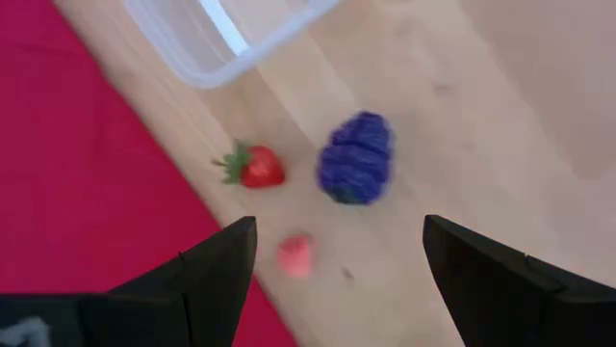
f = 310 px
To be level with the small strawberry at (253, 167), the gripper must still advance 10.5 cm.
